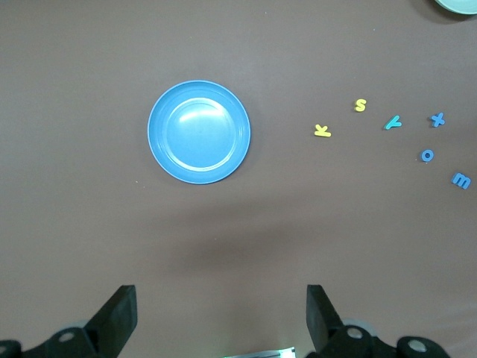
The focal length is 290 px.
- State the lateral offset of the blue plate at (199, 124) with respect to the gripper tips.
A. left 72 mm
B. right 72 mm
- A. left 72 mm
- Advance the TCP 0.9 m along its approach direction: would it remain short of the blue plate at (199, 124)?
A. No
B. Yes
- A. No
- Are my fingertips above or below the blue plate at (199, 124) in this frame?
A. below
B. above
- A. below
